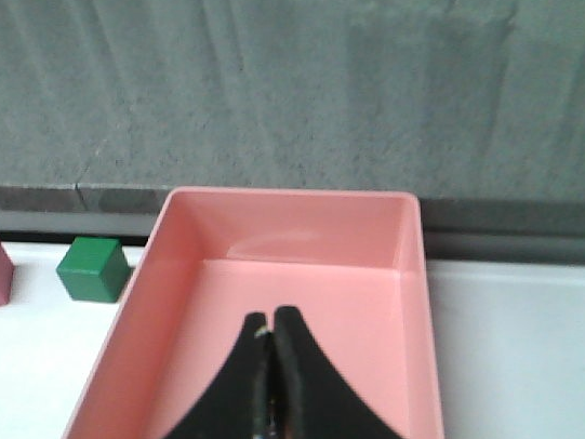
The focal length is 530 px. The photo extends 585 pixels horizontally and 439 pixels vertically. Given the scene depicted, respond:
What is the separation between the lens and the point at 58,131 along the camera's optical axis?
628 millimetres

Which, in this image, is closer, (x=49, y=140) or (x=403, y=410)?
(x=403, y=410)

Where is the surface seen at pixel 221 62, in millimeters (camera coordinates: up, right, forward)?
(226, -102, 755)

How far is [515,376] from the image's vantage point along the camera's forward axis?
47.7cm

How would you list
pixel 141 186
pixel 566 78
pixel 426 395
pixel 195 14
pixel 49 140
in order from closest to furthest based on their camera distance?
1. pixel 426 395
2. pixel 141 186
3. pixel 49 140
4. pixel 566 78
5. pixel 195 14

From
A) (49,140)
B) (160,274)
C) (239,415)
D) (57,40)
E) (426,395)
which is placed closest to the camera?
(239,415)

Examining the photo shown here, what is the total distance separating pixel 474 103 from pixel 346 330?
312mm

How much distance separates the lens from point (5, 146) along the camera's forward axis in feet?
1.986

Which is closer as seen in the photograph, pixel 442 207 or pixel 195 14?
pixel 442 207

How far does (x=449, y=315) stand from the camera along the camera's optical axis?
0.525m

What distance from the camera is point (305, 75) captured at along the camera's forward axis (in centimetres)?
71.1

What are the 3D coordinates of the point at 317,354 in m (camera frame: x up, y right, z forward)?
(-0.023, 0.004, 0.091)

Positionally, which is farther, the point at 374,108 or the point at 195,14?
the point at 195,14

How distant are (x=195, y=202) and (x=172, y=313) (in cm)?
10.9

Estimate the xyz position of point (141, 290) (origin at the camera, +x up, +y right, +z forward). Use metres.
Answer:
(-0.060, -0.128, 0.446)

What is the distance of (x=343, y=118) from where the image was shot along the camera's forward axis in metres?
0.626

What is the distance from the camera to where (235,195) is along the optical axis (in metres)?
0.514

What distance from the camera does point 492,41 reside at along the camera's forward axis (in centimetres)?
75.5

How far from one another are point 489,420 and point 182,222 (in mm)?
325

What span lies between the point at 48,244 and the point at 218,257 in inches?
8.35

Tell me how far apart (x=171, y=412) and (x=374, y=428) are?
0.424m

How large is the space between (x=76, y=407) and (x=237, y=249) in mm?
244

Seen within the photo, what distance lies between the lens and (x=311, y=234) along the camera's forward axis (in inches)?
21.22
